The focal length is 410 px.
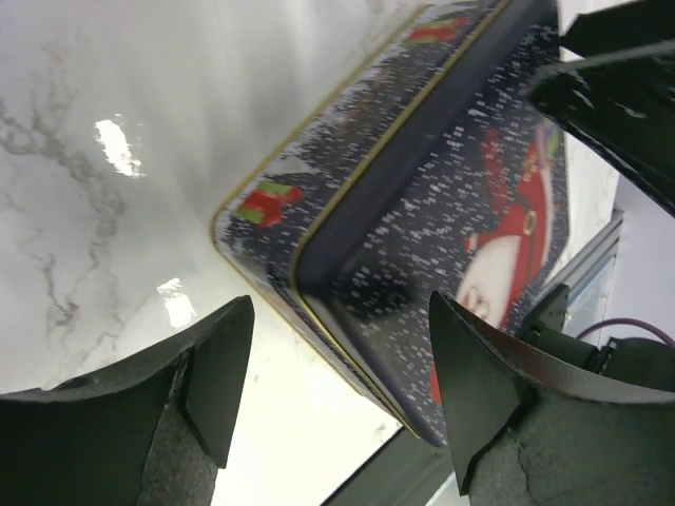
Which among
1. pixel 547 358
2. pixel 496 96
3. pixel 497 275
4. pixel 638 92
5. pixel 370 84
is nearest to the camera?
pixel 547 358

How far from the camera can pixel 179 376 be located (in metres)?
0.08

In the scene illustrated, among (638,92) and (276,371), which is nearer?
(638,92)

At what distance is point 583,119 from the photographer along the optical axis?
0.14 metres

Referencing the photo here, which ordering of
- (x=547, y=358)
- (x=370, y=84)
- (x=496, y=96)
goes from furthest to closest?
(x=370, y=84) > (x=496, y=96) > (x=547, y=358)

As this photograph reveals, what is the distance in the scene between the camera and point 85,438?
54 millimetres

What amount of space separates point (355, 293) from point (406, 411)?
0.08 meters

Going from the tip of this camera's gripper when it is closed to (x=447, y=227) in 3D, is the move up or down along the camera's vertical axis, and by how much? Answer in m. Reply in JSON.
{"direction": "up", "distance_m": 0.029}

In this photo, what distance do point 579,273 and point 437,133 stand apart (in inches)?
18.69

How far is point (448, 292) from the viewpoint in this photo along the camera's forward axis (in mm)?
167

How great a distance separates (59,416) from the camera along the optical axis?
49mm

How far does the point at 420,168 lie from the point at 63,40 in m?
0.11

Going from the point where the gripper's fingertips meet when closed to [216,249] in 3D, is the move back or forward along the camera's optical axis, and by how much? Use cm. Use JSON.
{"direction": "forward", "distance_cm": 1.9}

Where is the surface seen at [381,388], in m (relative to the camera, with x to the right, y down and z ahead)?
(0.015, 0.053, 0.162)

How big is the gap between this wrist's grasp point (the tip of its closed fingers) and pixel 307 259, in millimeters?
34

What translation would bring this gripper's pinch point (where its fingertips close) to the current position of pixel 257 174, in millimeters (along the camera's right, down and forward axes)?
(-33, -51, 20)

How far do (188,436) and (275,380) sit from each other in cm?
12.5

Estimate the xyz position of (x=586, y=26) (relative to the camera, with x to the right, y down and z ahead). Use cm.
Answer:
(11.7, -10.9, 19.5)

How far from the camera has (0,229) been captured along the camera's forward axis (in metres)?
0.12

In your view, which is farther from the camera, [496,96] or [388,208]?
[496,96]

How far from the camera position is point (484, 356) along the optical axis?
0.09 metres

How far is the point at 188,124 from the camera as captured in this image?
14.7 centimetres

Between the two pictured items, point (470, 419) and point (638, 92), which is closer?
point (470, 419)

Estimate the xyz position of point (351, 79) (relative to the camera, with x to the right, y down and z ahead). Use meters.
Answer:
(0.004, -0.081, 0.192)

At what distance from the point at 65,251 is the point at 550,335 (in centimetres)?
41.5

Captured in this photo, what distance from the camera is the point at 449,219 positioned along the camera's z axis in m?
0.15

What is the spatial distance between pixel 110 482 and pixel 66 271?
9.3 centimetres
